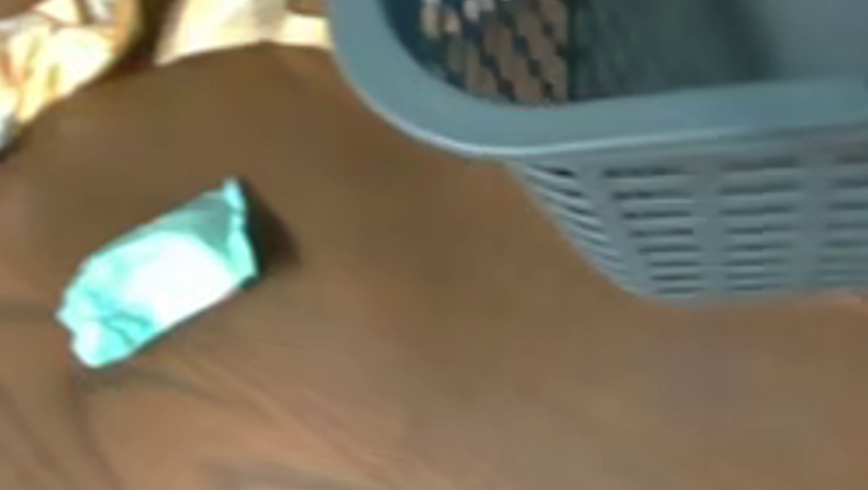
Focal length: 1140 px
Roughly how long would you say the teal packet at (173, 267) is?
109 millimetres
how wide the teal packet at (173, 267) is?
53 millimetres
